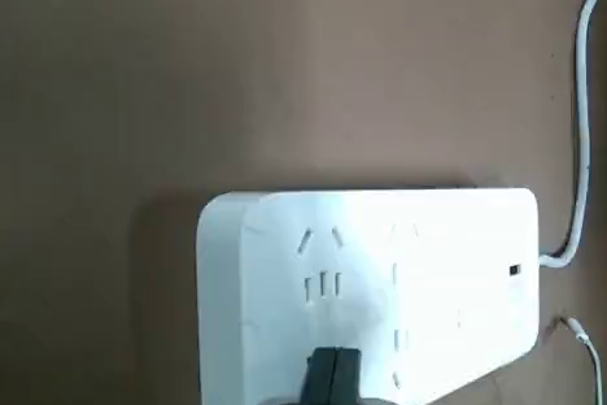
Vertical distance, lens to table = 148 mm
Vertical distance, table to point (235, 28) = 0 mm
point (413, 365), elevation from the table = 29 mm
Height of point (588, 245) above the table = 0 mm
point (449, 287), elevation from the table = 29 mm
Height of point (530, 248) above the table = 31 mm
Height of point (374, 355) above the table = 28 mm
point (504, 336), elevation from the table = 31 mm
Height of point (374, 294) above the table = 28 mm
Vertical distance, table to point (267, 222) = 27 mm
